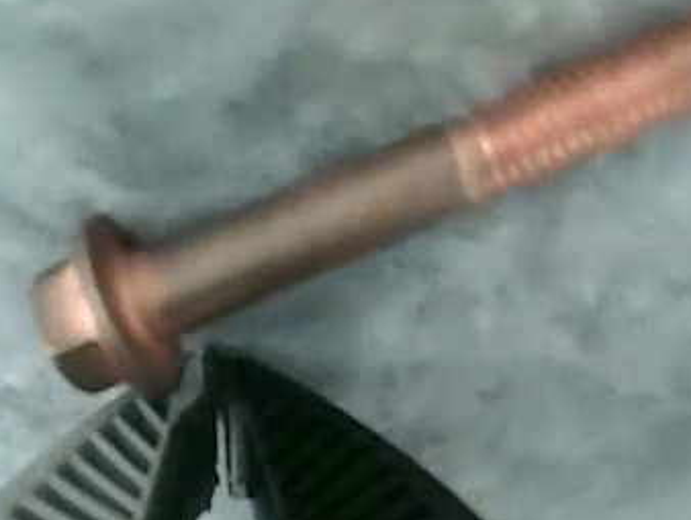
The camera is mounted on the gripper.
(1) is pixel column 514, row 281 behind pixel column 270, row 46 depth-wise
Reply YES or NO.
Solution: YES
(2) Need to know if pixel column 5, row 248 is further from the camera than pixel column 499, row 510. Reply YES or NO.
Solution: NO
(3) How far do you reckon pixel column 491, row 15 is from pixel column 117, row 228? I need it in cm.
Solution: about 4.7 centimetres
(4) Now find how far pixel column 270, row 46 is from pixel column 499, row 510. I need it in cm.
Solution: about 8.1 centimetres
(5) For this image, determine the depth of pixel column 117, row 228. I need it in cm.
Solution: about 10.4 centimetres
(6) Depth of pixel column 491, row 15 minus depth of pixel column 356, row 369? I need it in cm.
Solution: about -2.8 centimetres
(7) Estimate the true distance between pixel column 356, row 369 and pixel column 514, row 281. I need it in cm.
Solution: about 2.4 centimetres
